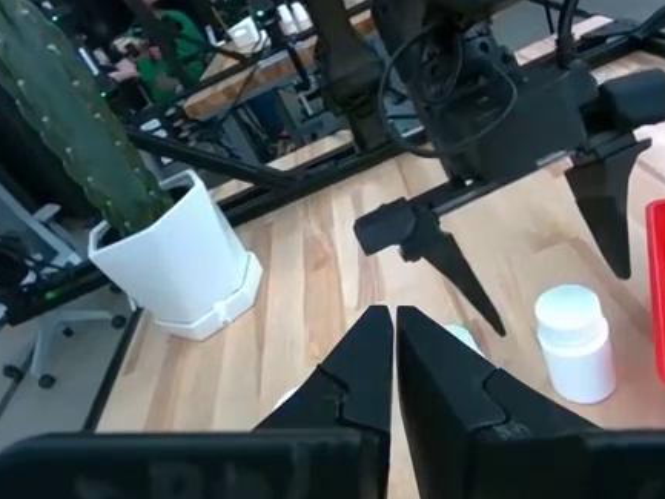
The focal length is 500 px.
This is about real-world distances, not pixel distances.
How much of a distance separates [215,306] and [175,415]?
0.117 metres

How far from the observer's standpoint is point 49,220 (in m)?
2.565

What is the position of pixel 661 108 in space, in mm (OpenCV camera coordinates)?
(170, -73, 248)

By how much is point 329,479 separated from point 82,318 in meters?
2.961

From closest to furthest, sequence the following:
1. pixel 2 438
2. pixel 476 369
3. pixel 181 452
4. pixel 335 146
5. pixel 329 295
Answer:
pixel 181 452, pixel 476 369, pixel 329 295, pixel 335 146, pixel 2 438

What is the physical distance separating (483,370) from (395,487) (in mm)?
282

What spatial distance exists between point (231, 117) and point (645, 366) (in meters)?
1.601

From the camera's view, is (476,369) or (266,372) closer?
(476,369)

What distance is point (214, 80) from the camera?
1759 mm

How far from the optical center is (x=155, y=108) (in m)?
1.810

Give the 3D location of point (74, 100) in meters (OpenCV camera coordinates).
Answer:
(-0.222, -0.129, 0.439)

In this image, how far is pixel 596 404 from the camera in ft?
0.991

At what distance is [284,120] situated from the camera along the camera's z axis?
1.802m

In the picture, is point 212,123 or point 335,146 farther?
point 212,123

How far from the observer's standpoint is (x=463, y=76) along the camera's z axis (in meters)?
0.260

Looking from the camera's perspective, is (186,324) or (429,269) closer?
(429,269)

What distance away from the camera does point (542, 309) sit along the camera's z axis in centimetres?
28.8

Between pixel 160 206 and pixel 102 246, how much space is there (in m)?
0.074

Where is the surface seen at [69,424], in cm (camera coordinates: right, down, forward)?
(-106.2, 71.0, 206.7)

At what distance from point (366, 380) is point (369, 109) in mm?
640

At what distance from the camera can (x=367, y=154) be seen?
69.8cm

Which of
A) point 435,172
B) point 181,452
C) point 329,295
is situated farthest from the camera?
point 435,172

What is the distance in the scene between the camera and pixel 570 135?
251 millimetres
